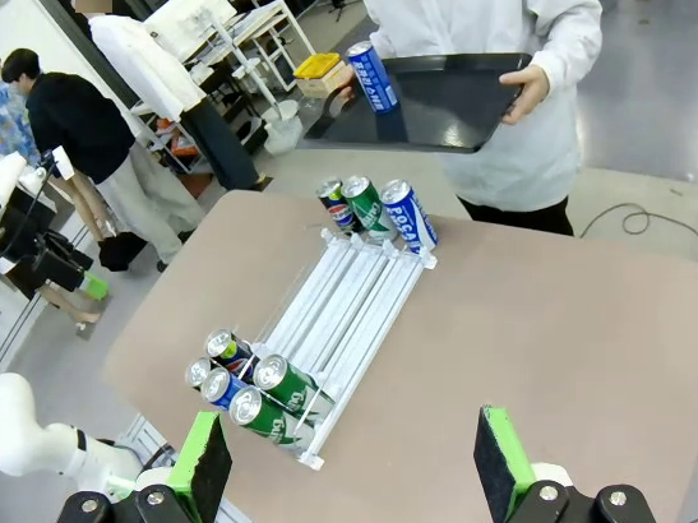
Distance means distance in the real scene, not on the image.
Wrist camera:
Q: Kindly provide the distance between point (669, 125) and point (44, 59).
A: 4.68 metres.
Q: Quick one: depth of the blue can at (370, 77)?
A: 0.68 metres.
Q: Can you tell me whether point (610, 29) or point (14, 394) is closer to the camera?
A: Point (14, 394).
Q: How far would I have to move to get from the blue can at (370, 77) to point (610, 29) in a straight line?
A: 2.65 metres.
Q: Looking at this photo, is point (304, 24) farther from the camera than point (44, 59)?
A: Yep.
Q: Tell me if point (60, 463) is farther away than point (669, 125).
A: Nope.
